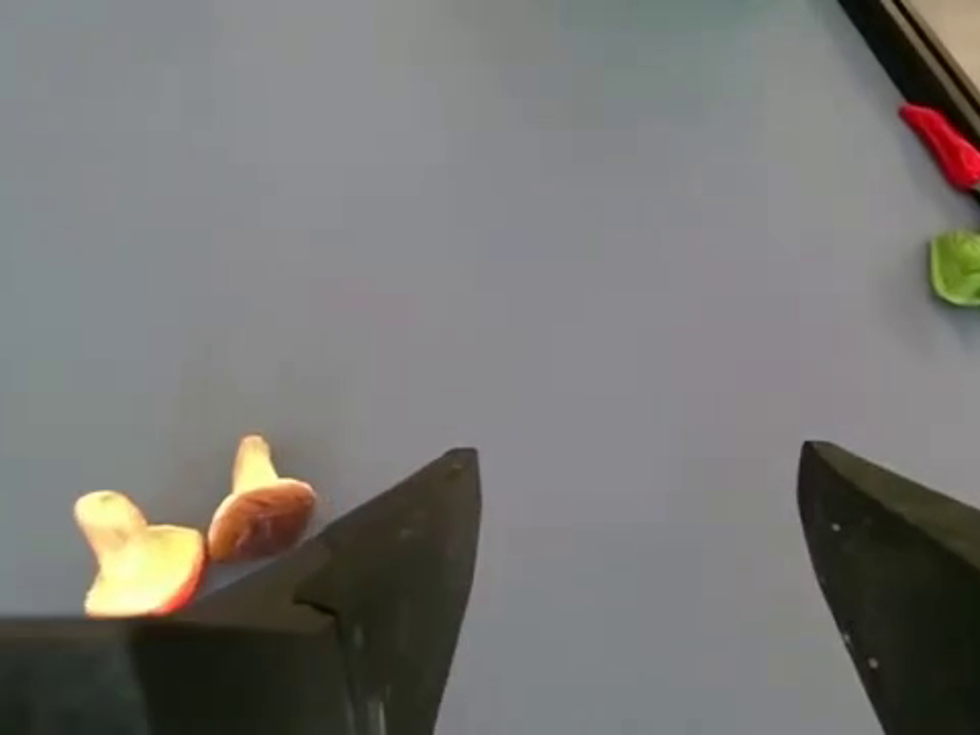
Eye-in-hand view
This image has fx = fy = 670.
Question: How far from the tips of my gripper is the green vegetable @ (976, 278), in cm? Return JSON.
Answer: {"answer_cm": 21.9}

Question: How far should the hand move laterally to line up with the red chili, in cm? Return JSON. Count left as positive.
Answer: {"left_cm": -16.8}

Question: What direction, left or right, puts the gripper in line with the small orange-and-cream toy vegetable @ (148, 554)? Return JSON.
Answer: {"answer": "left"}

